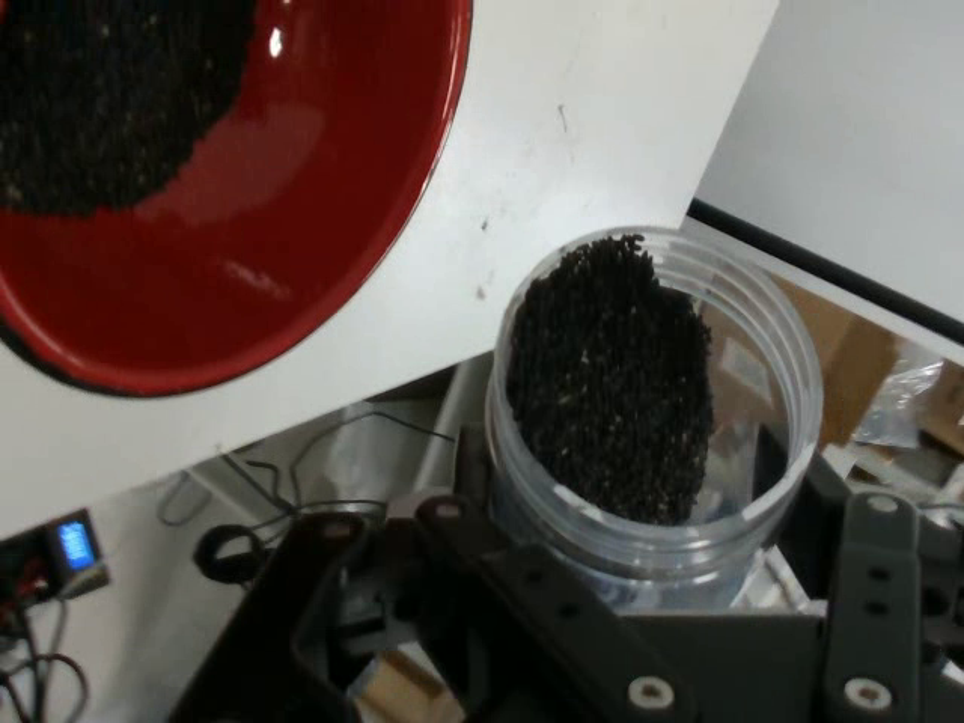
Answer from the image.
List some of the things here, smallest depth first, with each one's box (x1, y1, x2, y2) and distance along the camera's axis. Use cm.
- black rice: [508, 235, 712, 524]; 18.8 cm
- black rice: [0, 0, 255, 215]; 23.9 cm
- red bowl: [0, 0, 471, 396]; 28.1 cm
- black power supply: [0, 509, 110, 612]; 67.9 cm

